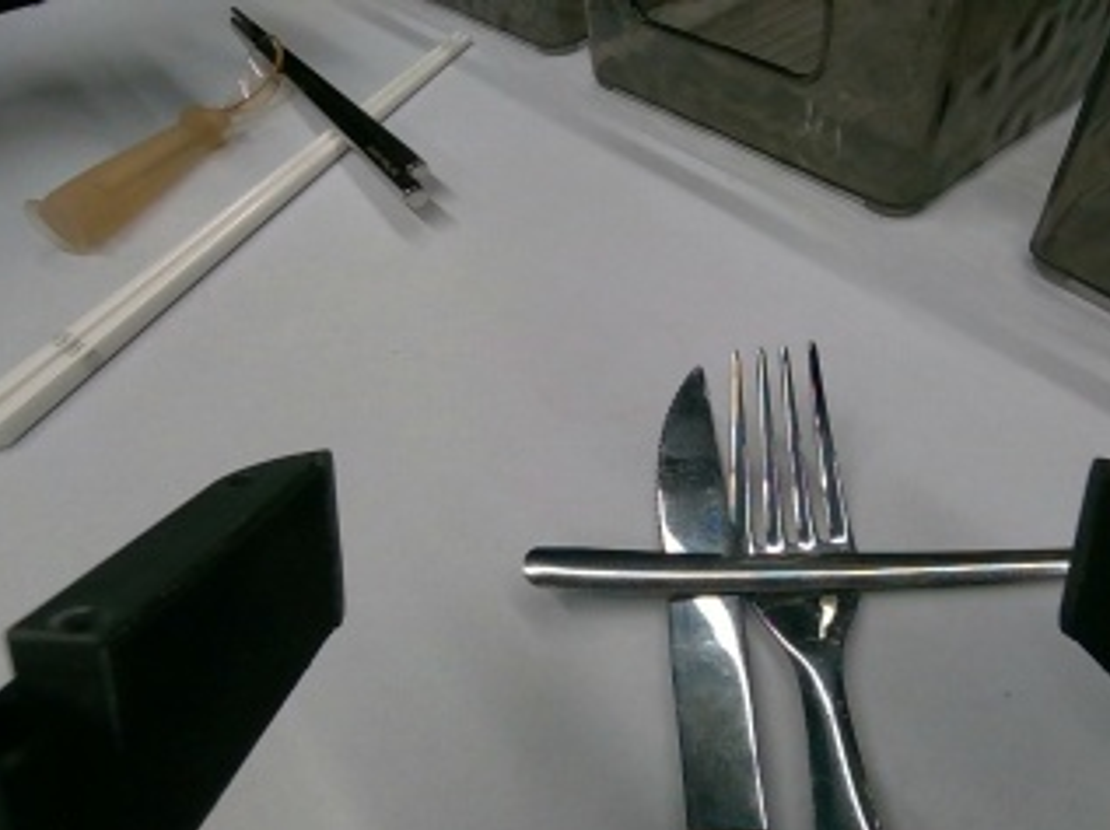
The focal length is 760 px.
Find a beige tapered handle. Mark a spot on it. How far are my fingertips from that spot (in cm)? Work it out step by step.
Where the fingertips would meet: pixel (682, 465), depth ~ 11.2 cm
Beige tapered handle: pixel (106, 197), depth ~ 26.7 cm
Forward = object depth - fingertip depth = 26.7 - 11.2 = 15.5 cm
Right of the fingertips ~ -19.1 cm
Down from the fingertips ~ -8.5 cm
Straight-line distance = sqrt(forward**2 + right**2 + down**2) = sqrt(15.5**2 + (-19.1)**2 + (-8.5)**2) = 26.0 cm
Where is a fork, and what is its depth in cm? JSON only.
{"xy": [807, 621], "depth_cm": 14.2}
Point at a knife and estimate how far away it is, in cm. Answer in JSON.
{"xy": [709, 653], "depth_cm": 14.0}
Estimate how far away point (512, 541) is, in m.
0.164
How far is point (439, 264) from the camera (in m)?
0.232
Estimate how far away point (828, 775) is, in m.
0.125
